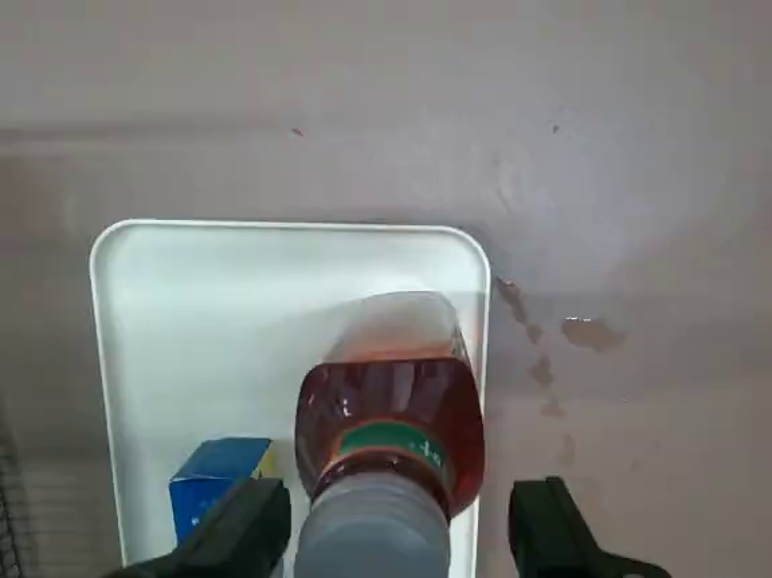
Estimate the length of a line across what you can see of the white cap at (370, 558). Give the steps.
Physical size ≈ 3.7 cm
Edge pixels: (296, 558), (449, 558)
Apparent size = 449 - 296 = 153 px
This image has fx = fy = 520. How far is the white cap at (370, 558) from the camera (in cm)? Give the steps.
Depth = focal length × physical size / apparent size = 520 × 3.7 / 153 = 12.6 cm
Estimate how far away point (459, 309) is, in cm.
36.0
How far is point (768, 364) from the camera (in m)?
0.375
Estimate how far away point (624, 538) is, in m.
0.402
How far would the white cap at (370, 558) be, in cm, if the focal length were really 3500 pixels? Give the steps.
Depth = focal length × physical size / apparent size = 3500 × 3.7 / 153 = 84.6 cm
